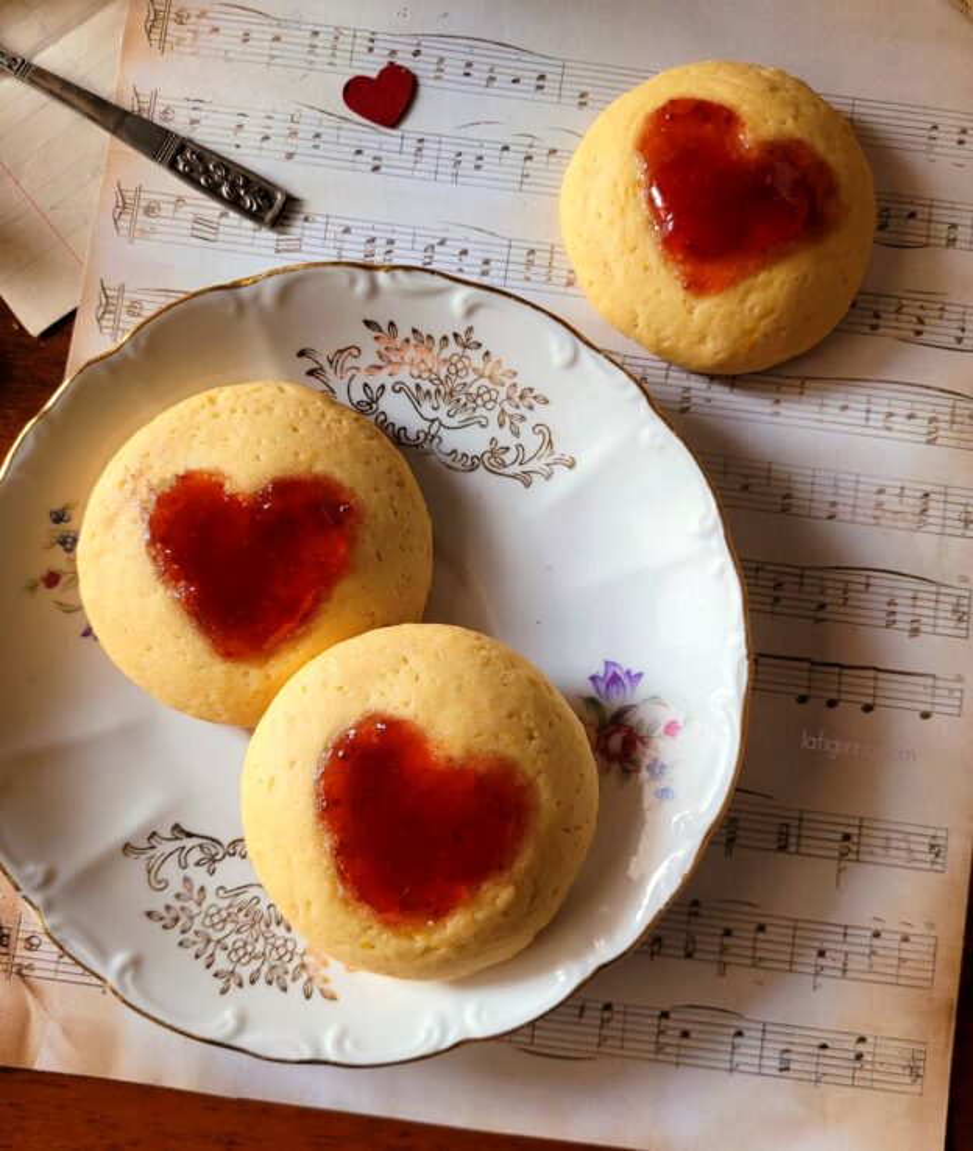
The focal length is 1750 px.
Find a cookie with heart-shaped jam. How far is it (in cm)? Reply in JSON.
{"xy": [250, 545], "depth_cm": 38.0}
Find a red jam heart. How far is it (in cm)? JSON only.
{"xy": [417, 819], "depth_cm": 37.0}
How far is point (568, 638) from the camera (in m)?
0.418
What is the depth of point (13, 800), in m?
0.408
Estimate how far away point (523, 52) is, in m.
0.437
